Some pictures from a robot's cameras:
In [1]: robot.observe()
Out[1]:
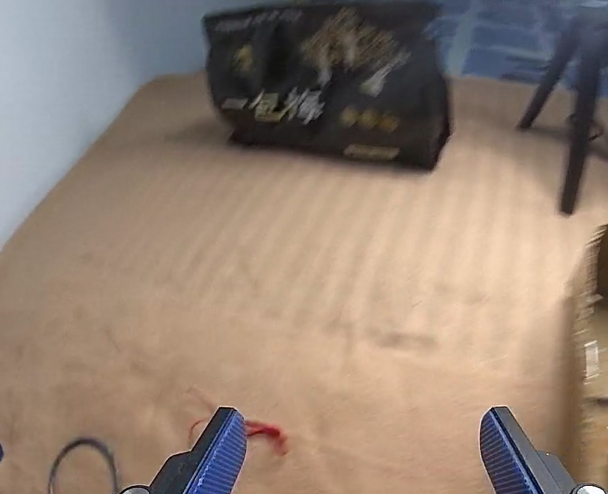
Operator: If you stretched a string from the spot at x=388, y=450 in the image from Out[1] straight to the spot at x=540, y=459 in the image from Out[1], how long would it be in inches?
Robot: Best guess: 5.4 in.
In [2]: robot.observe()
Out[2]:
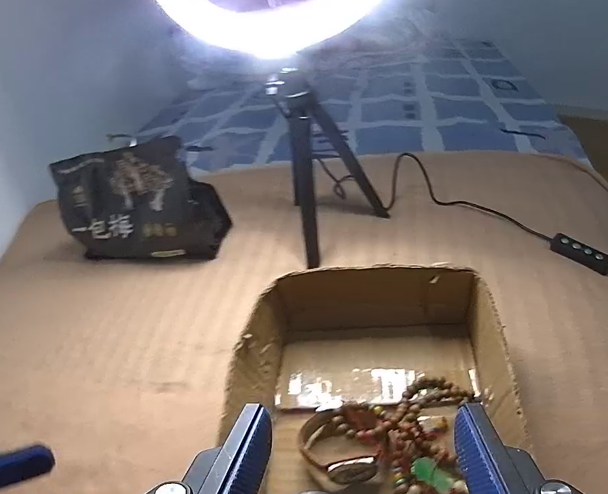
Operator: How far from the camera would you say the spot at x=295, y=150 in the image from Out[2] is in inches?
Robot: I'd say 16.0 in.
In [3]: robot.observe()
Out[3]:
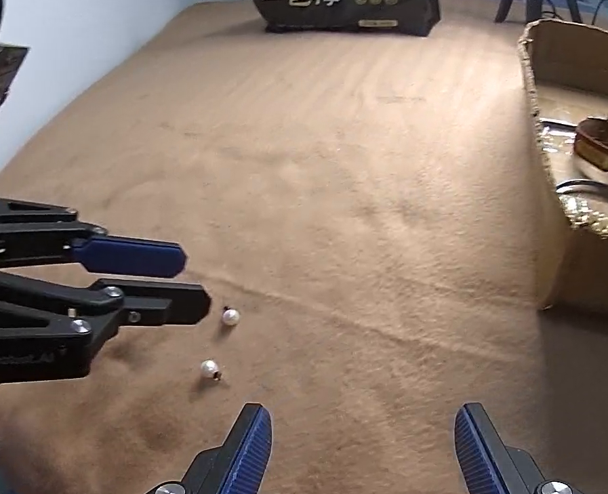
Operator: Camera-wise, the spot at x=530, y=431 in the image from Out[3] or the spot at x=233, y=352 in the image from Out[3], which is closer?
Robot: Pretty sure it's the spot at x=530, y=431 in the image from Out[3].
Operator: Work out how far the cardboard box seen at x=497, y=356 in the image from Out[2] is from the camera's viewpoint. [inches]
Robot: Depth: 9.6 in.
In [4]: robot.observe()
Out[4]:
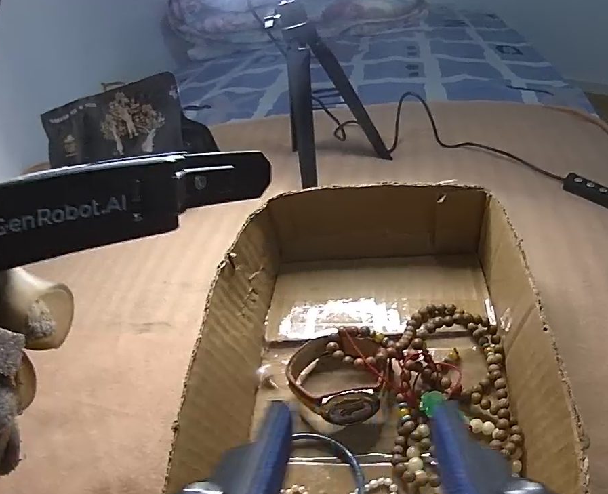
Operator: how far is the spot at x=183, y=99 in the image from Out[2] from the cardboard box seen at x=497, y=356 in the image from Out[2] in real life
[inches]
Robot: I'd say 45.6 in.
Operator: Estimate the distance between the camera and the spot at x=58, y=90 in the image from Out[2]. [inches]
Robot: 29.8 in, roughly.
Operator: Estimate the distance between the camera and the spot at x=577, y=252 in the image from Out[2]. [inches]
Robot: Roughly 14.1 in.
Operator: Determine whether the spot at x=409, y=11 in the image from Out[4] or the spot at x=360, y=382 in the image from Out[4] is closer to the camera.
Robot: The nearer one is the spot at x=360, y=382 in the image from Out[4].
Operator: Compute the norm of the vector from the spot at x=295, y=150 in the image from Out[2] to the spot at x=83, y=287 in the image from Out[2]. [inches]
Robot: Around 12.8 in, point to point.
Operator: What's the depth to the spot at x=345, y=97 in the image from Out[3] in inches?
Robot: Roughly 13.5 in from the viewpoint.
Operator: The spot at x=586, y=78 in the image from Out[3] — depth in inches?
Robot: 11.2 in.
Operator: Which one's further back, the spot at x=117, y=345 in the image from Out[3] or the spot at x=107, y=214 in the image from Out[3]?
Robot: The spot at x=107, y=214 in the image from Out[3] is further away.
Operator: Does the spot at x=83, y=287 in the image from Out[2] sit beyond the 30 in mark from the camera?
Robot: no
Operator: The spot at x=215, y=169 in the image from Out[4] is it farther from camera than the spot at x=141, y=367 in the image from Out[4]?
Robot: no
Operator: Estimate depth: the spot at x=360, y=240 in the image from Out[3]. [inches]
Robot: 9.0 in from the camera.
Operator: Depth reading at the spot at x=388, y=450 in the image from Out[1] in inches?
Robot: It's 7.8 in away.
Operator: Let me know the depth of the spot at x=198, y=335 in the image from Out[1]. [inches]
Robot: It's about 11.0 in away.
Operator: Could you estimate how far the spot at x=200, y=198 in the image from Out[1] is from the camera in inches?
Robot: Around 15.3 in.
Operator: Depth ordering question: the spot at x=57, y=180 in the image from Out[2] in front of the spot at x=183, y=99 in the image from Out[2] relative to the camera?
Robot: yes
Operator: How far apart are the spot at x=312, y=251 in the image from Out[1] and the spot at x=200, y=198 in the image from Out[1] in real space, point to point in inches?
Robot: I'd say 5.5 in.
